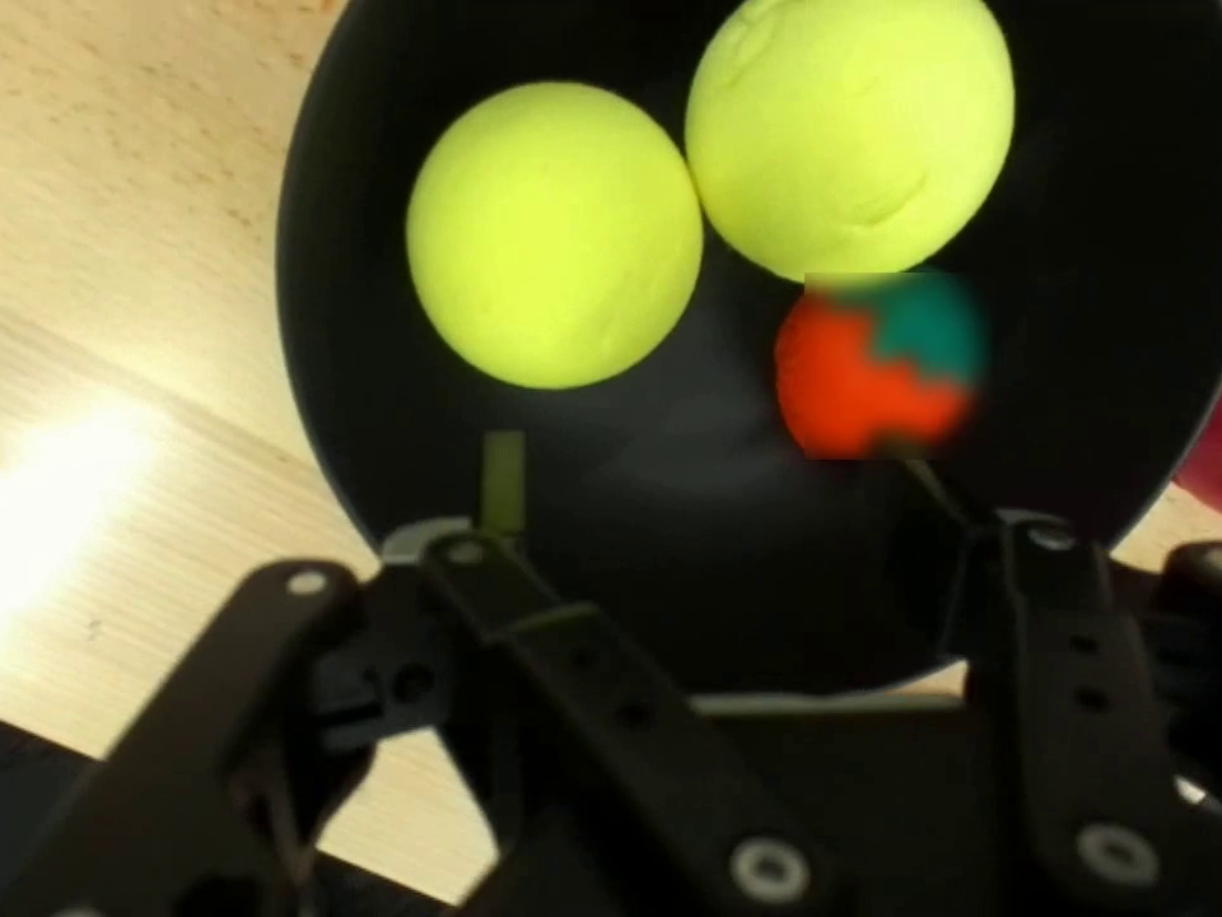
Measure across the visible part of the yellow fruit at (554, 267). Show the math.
Physical size: about 5.0 cm
Endpoints: (554, 83), (554, 387)
Apparent size = 387 - 83 = 304 px
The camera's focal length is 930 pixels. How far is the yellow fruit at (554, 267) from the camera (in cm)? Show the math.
Distance = focal length * physical size / apparent size = 930 * 5.0 / 304 = 15.3 cm
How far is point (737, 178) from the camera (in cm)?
15.3
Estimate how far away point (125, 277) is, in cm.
22.2
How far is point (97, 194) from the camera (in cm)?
21.6
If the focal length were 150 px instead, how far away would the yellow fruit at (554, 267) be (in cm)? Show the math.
Distance = focal length * physical size / apparent size = 150 * 5.0 / 304 = 2.5 cm
